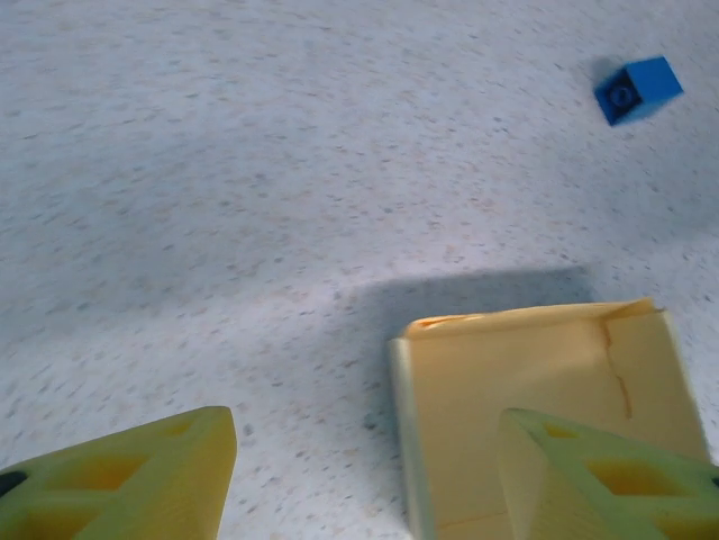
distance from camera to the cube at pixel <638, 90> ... 30 centimeters
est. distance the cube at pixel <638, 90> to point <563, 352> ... 19 centimeters
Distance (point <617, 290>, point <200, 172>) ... 28 centimeters
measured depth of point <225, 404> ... 22 centimeters
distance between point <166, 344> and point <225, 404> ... 4 centimeters
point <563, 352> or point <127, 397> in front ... point <127, 397>
